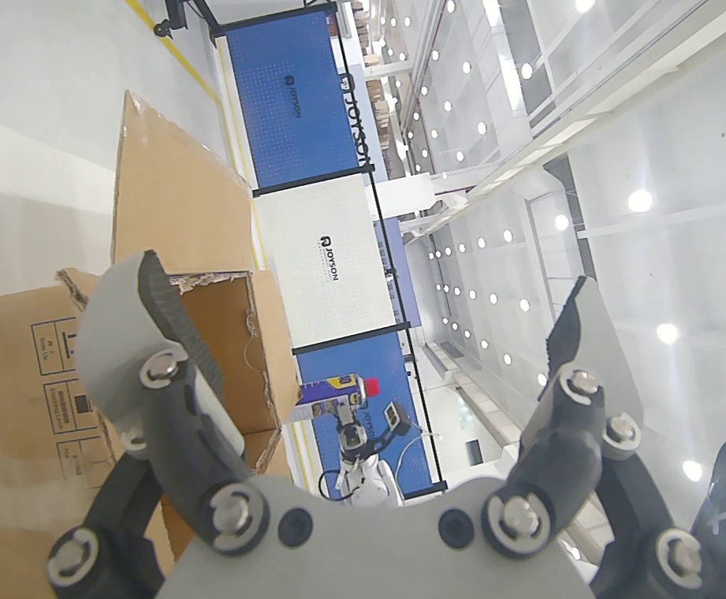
The range from the camera to point (337, 188) is three hundred sixteen centimetres.
The distance between the lens and point (30, 99) is one hundred ten centimetres.
The camera is separated from point (363, 171) by three hundred fourteen centimetres.
Along the camera's viewing axis, point (264, 111) is three hundred ten centimetres out.
The estimated depth of point (709, 403) from the camera is four hundred eleven centimetres.
As the crow flies, point (724, 153) to point (264, 111) is four hundred seventy-eight centimetres.
Relative to the camera, point (257, 7) sits at a depth of two hundred eighty-five centimetres.
Looking through the camera, point (724, 153) is about three hundred fifty-seven centimetres away.
